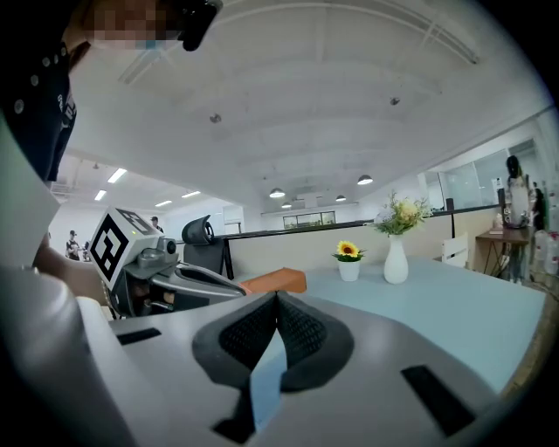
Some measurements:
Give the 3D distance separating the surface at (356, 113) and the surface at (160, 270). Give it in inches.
160 in
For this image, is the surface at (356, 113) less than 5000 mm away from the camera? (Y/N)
Y
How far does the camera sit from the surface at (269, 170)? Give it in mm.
4476 mm
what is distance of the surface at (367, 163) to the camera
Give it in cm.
422 cm
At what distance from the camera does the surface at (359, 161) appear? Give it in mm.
4161 mm
